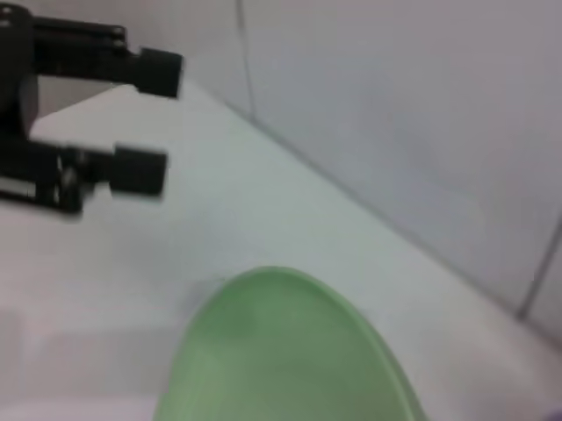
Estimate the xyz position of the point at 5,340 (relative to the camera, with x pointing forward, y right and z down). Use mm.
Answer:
(469, -245, 113)

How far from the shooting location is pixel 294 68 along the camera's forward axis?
547 millimetres

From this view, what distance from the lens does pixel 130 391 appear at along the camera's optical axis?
0.426 m

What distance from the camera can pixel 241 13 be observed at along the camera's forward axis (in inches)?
22.69

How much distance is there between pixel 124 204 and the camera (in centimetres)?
59.0

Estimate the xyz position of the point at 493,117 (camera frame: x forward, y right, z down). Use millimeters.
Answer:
(381, 146, -67)

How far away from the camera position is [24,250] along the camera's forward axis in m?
0.548

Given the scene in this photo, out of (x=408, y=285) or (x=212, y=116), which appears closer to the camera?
(x=408, y=285)

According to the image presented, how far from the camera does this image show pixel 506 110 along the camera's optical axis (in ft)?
1.212

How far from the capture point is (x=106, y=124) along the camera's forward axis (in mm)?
710

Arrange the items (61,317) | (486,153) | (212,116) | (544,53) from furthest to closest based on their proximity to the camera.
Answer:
1. (212,116)
2. (61,317)
3. (486,153)
4. (544,53)

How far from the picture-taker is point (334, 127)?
54.1cm

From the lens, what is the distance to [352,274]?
50.4 cm

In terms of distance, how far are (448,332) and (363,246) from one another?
11.7 cm

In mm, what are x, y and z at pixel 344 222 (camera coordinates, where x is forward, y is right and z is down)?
(553, 60, 11)

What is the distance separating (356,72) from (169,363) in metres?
0.298

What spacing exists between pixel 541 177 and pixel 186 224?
1.125ft

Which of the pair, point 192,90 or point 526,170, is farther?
point 192,90

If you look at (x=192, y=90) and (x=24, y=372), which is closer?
(x=24, y=372)

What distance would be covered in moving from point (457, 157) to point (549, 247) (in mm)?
95

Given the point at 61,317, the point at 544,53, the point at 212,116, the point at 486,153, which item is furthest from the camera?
the point at 212,116

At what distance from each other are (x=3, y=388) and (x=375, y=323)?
312mm

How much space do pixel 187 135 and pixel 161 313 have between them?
10.86 inches
